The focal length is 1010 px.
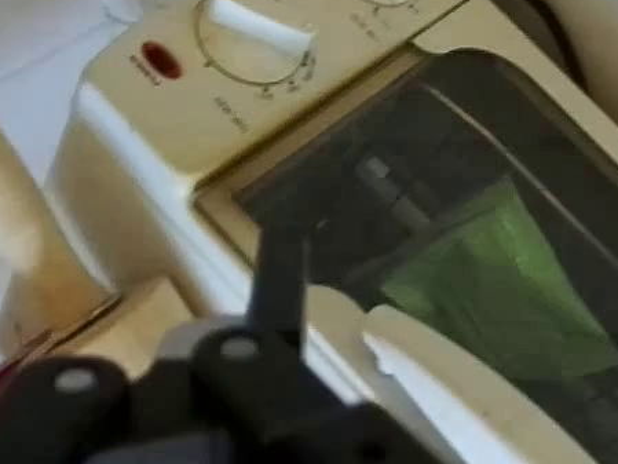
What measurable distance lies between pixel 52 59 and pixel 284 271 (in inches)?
20.16

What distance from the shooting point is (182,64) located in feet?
1.109

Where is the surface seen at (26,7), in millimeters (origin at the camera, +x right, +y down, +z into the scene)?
(-167, -133, 592)

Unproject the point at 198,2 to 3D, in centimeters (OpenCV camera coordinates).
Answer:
(-3.9, -8.1, 35.2)

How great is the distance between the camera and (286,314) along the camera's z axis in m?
0.133

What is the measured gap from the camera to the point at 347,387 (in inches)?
12.30

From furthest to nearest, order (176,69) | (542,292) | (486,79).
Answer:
1. (486,79)
2. (542,292)
3. (176,69)

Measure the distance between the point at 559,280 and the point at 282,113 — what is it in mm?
121

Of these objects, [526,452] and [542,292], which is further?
[542,292]

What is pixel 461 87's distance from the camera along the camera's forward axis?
1.296 feet

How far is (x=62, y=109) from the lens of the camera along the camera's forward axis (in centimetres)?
63.7

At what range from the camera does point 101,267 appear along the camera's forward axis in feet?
1.214

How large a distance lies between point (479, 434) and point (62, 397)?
192mm

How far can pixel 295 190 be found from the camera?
33.8 cm

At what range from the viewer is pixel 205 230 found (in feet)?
1.051

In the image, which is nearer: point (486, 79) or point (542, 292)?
point (542, 292)

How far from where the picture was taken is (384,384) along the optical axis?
309 millimetres

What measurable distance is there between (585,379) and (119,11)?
0.400 meters

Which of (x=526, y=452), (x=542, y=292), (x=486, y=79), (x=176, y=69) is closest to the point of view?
(x=526, y=452)

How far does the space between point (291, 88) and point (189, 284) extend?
0.076 meters

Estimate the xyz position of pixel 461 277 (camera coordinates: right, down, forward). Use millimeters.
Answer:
(54, 16, 356)

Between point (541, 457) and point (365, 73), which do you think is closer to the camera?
point (541, 457)

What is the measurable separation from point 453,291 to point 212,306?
83 mm
